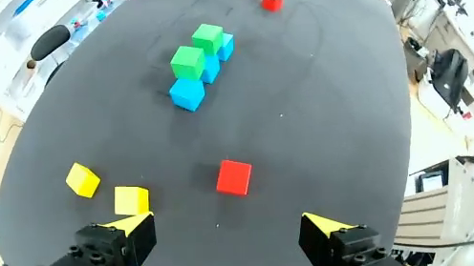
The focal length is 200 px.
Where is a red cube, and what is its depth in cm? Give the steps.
Position in the image: (233, 178)
Endpoints: (231, 193), (237, 162)
Apparent size = sqrt((237 - 231)^2 + (193 - 162)^2) = 32 px
True size ≈ 3.1 cm
Distance from the camera = focal length * true size / apparent size = 200 * 3.1 / 32 = 19.4 cm
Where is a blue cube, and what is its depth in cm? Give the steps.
Position in the image: (186, 92)
Endpoints: (170, 95), (204, 95)
Apparent size = 204 - 170 = 34 px
True size ≈ 4.1 cm
Distance from the camera = focal length * true size / apparent size = 200 * 4.1 / 34 = 24.1 cm
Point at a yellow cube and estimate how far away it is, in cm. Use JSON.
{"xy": [82, 181], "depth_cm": 19.3}
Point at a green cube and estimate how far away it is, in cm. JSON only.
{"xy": [208, 35], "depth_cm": 22.2}
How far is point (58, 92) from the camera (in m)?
0.281
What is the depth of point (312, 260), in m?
0.082
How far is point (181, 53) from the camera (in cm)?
21.4
